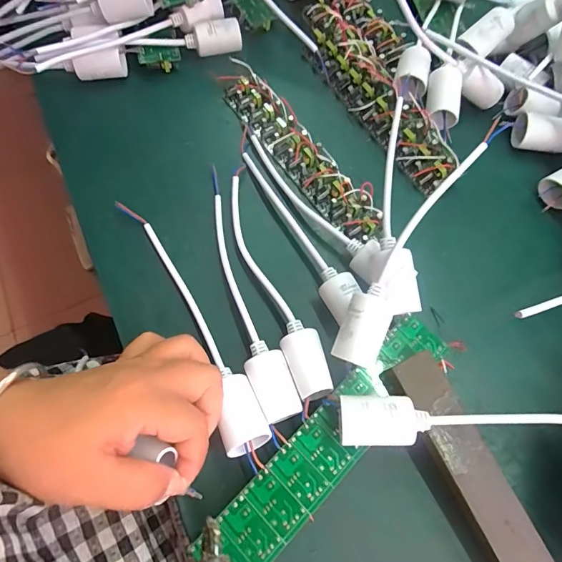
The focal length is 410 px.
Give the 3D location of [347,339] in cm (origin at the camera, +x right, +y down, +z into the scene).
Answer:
(4.1, 3.6, 24.9)

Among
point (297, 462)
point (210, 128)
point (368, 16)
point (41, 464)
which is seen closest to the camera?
point (41, 464)

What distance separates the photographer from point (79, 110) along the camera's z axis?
1.242ft

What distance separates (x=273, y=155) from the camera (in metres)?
0.358

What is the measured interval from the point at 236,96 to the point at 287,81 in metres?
0.069

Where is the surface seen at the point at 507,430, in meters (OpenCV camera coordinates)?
(0.153, 0.102, 0.276)

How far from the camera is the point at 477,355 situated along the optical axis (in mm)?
300

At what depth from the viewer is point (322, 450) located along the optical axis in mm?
255

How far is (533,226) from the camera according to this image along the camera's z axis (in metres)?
0.338

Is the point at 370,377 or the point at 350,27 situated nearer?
the point at 370,377

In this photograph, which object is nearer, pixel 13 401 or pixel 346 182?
pixel 13 401

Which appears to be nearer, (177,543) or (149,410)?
(149,410)

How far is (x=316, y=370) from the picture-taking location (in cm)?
26.2

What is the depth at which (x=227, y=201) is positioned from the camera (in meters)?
0.332

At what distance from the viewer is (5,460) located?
0.621 ft

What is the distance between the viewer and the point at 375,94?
0.368m

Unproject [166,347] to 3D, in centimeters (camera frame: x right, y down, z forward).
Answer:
(-7.1, 4.1, 25.3)

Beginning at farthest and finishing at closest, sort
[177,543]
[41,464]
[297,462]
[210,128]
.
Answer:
[210,128] > [177,543] > [297,462] > [41,464]

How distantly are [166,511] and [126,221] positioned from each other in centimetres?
22.2

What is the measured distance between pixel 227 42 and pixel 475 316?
33.6cm

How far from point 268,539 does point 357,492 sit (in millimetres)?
62

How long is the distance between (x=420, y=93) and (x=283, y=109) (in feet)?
0.391

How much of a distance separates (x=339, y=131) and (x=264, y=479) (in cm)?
30.8
